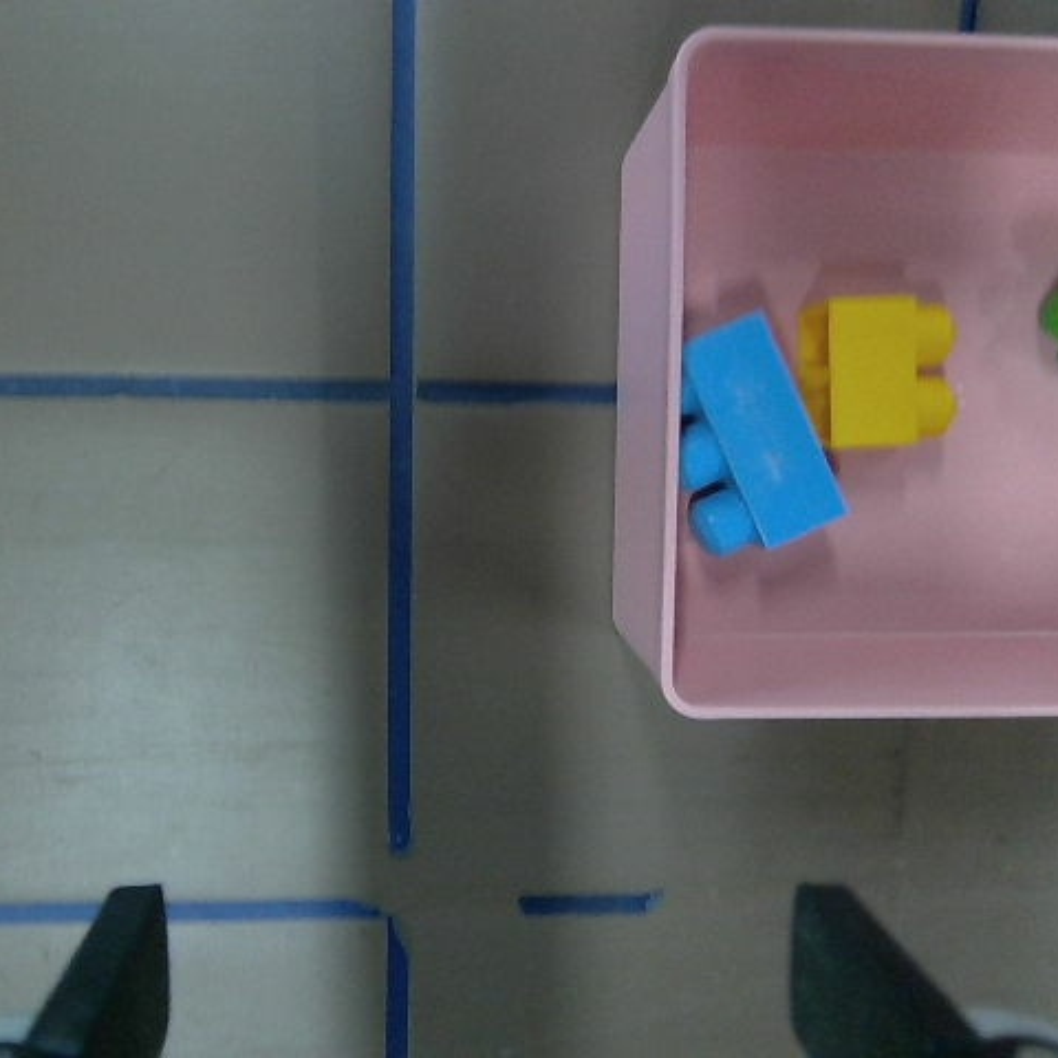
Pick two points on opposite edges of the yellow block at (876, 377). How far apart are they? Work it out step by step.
True size ≈ 6.1 cm
Opposite edges: (874, 298), (878, 446)
Size in pixels = √((878 - 874)² + (446 - 298)²) = 148 px
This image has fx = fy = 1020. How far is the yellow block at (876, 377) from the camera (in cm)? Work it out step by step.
Distance = focal length × true size / size in pixels = 1020 × 6.1 / 148 = 42.0 cm
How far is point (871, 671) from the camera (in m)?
0.40
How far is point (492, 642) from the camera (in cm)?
46.1
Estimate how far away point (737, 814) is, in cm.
47.4
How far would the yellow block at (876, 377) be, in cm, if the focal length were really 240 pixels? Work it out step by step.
Distance = focal length × true size / size in pixels = 240 × 6.1 / 148 = 9.9 cm
